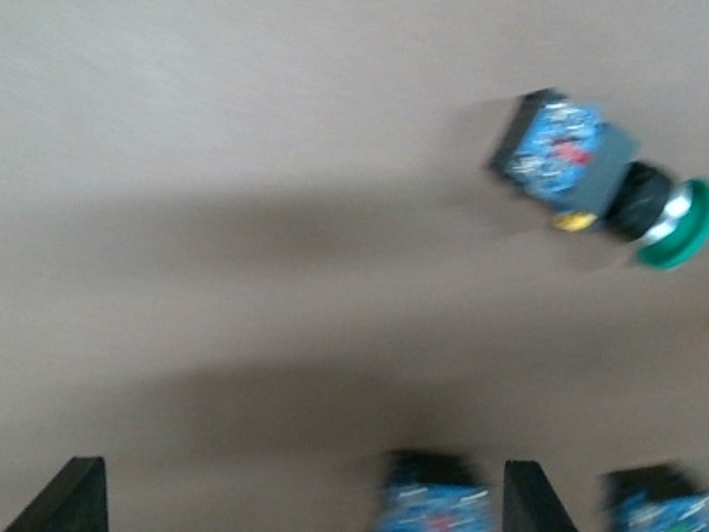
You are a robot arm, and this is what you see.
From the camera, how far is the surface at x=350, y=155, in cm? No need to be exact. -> I'd estimate 25 centimetres.
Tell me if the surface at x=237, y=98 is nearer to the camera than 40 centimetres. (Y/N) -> Y
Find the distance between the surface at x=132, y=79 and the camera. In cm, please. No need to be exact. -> It's 23 centimetres away.
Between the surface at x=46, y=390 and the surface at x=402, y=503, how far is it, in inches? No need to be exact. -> About 5 inches, straight-line.
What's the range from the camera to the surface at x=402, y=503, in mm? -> It's about 252 millimetres away.
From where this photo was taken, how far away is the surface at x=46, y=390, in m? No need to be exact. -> Close to 0.25 metres.
